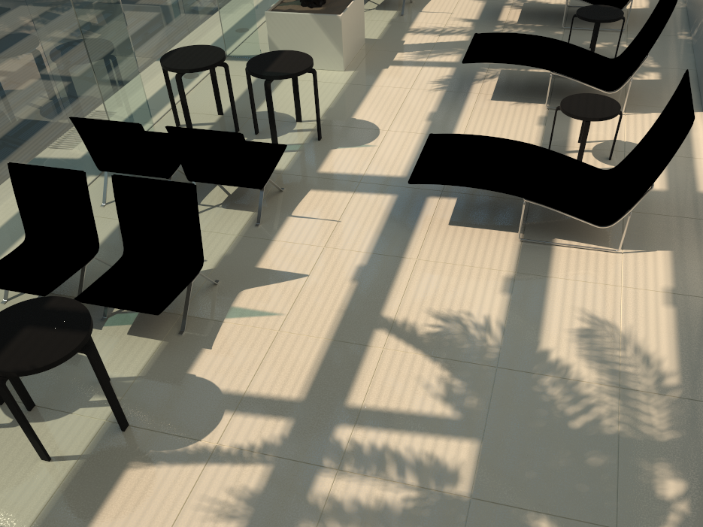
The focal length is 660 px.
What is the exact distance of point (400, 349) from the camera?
4743 millimetres

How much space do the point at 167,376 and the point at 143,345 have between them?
0.42 m

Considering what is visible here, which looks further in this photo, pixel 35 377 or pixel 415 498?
pixel 35 377

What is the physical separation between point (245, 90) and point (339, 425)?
560cm

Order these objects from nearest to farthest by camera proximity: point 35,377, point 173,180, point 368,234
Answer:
point 35,377, point 368,234, point 173,180

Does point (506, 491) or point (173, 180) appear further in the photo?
point (173, 180)

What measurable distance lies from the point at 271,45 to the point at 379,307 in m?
5.16

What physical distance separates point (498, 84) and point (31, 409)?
21.2 ft

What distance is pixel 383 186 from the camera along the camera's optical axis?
6.63 m

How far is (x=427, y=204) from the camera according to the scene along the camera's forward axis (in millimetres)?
6334

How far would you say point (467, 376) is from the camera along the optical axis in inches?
177

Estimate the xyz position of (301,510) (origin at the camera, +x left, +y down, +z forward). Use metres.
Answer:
(0.29, 1.43, 3.66)

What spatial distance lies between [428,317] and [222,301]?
1645 mm

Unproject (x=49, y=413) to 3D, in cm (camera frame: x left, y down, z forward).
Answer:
(207, 101, 438)

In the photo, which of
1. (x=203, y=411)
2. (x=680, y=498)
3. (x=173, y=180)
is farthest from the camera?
(x=173, y=180)

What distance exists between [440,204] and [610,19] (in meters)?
3.88

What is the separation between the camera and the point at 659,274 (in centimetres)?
534

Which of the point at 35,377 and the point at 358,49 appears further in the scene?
the point at 358,49

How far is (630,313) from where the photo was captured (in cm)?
497

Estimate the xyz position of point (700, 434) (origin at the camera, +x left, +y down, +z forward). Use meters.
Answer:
(-2.19, 1.06, 3.99)

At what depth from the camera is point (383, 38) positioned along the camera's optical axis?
9890 millimetres

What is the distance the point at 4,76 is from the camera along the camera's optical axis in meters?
5.80

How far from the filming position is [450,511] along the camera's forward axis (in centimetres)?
361
